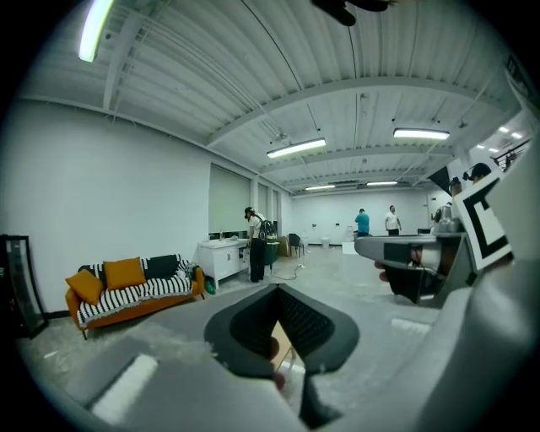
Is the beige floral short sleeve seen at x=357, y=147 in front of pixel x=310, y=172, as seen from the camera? No beige floral short sleeve in view, so I can't say.
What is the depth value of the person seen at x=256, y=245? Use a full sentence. Relative to the camera, the person seen at x=256, y=245 sits at a depth of 2.24 m.
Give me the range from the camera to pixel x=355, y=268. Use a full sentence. In this image, the depth of pixel x=355, y=268 is roughly 2.05 m.
